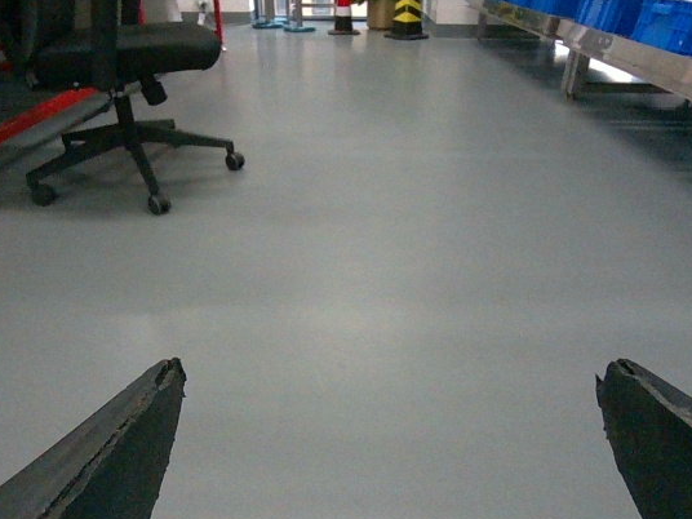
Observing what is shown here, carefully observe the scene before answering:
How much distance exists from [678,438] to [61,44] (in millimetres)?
1652

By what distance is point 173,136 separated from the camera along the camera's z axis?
5.457 feet

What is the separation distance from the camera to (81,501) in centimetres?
7.1

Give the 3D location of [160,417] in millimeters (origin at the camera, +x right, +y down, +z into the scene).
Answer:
(-33, 28, 91)

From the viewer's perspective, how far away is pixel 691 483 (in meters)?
0.076

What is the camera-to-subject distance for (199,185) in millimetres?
1617

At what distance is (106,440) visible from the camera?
76 millimetres

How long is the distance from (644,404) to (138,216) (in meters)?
1.497

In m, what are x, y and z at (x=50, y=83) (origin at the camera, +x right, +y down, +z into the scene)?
(-0.785, -0.470, 1.353)

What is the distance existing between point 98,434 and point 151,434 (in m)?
0.012

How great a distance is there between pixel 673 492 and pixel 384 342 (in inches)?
36.07

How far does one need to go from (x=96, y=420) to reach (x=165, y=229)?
4.475 ft

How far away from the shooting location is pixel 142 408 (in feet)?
0.277

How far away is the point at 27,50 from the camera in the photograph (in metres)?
1.268

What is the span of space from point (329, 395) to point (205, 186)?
0.960 meters

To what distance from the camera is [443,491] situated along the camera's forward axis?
717 millimetres

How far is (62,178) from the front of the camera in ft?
5.452

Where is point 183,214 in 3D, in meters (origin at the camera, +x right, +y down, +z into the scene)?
(-0.456, -0.126, 1.445)
